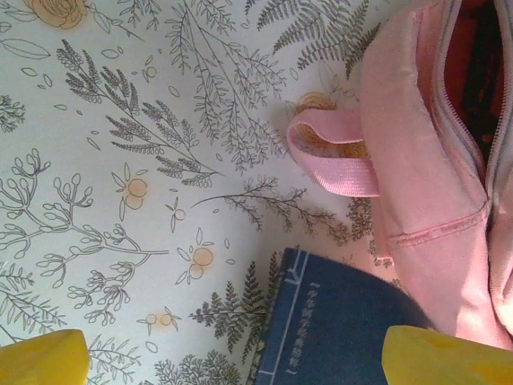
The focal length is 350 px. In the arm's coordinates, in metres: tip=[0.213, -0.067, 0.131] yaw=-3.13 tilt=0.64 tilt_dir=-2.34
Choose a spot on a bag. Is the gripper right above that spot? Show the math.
Bag: pixel (442, 206)
Where the gripper would land: (137, 275)
Offset right in the image ≈ 0.148 m
Offset up in the image ≈ 0.036 m
Image right, in the arm's axes = (cos(yaw), sin(yaw)) = (cos(-3.13), sin(-3.13)) = (-1.000, -0.012)
Image up, in the arm's axes = (-sin(yaw), cos(yaw)) = (0.012, -1.000)
Move = offset right · image right + offset up · image up = 0.148 · (-1.000, -0.012) + 0.036 · (0.012, -1.000) = (-0.148, -0.038) m
New position = tip + move = (0.213, -0.067) + (-0.148, -0.038) = (0.065, -0.105) m
Length of the move = √((-0.148)² + (-0.038)²) = 0.153 m
Lined up (within 0.02 m)? 0.153 ≥ 0.02, so no
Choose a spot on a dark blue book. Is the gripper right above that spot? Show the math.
Dark blue book: pixel (317, 379)
Where the gripper would land: (137, 275)
Offset right in the image ≈ 0.077 m
Offset up in the image ≈ -0.053 m
Image right, in the arm's axes = (cos(yaw), sin(yaw)) = (cos(-3.13), sin(-3.13)) = (-1.000, -0.012)
Image up, in the arm's axes = (-sin(yaw), cos(yaw)) = (0.012, -1.000)
Move = offset right · image right + offset up · image up = 0.077 · (-1.000, -0.012) + (-0.053) · (0.012, -1.000) = (-0.078, 0.052) m
New position = tip + move = (0.213, -0.067) + (-0.078, 0.052) = (0.135, -0.015) m
Length of the move = √((-0.078)² + 0.052²) = 0.094 m
Lined up (within 0.02 m)? 0.094 ≥ 0.02, so no
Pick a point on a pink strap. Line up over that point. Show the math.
Pink strap: pixel (346, 177)
Where the gripper would land: (137, 275)
Offset right in the image ≈ 0.124 m
Offset up in the image ≈ 0.057 m
Image right, in the arm's axes = (cos(yaw), sin(yaw)) = (cos(-3.13), sin(-3.13)) = (-1.000, -0.012)
Image up, in the arm's axes = (-sin(yaw), cos(yaw)) = (0.012, -1.000)
Move = offset right · image right + offset up · image up = 0.124 · (-1.000, -0.012) + 0.057 · (0.012, -1.000) = (-0.123, -0.058) m
New position = tip + move = (0.213, -0.067) + (-0.123, -0.058) = (0.090, -0.125) m
Length of the move = √((-0.123)² + (-0.058)²) = 0.136 m
Lined up already (within 0.02 m)? 0.136 ≥ 0.02, so no
